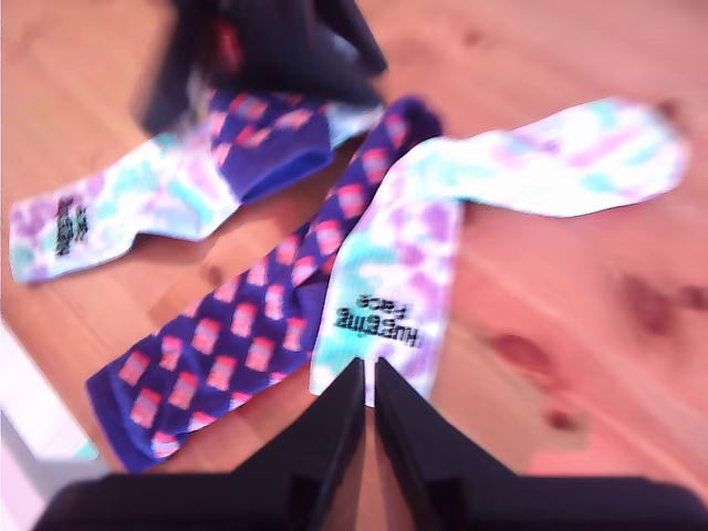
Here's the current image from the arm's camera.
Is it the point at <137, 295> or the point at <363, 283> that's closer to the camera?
The point at <363, 283>.
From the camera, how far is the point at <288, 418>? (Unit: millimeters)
322 mm.
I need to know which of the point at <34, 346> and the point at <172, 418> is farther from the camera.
The point at <34, 346>.
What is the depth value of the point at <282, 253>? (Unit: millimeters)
344 mm.
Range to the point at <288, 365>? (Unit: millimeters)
321 mm.
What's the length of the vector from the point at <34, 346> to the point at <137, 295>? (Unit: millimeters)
89 mm.
